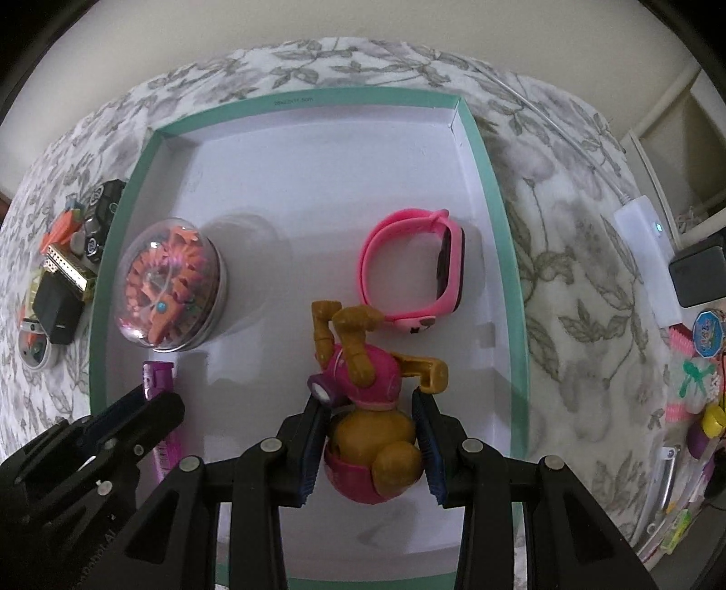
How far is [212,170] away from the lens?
153mm

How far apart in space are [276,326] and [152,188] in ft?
0.501

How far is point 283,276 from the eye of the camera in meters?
0.140

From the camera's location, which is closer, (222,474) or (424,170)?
(222,474)

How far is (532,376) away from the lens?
0.450 ft

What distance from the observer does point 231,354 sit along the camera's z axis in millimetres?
132

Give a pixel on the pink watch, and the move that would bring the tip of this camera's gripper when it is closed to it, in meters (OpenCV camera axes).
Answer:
(408, 272), offset (0.020, -0.061, 0.012)

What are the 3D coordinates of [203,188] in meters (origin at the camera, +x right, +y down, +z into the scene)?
(-0.112, -0.089, 0.151)

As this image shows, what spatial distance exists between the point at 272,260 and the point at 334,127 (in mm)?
107

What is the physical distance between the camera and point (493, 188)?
0.413 ft

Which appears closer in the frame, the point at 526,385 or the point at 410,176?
the point at 526,385

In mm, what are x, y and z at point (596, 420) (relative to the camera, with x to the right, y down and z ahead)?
(155, 68, 132)

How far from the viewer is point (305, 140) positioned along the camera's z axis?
0.158m

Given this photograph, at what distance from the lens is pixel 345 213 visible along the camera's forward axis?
148 mm

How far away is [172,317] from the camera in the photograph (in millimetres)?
104

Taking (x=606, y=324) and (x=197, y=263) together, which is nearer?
(x=197, y=263)

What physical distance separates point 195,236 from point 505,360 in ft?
0.555

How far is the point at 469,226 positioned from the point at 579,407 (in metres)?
0.134
